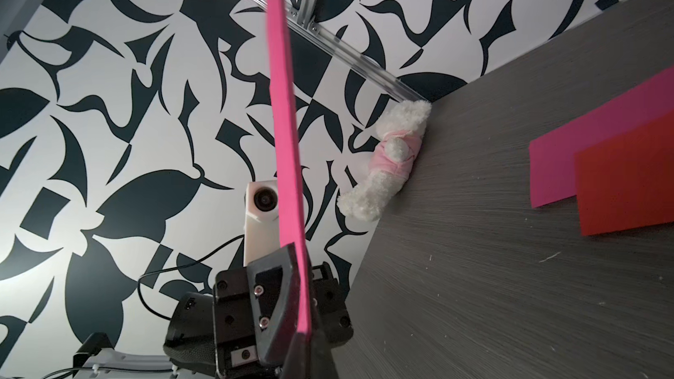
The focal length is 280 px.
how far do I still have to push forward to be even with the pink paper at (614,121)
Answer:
Approx. 23.6 centimetres.
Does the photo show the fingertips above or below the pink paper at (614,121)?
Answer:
Below.
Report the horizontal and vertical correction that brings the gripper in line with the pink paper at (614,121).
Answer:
Right: 31.6 centimetres, then up: 1.4 centimetres.
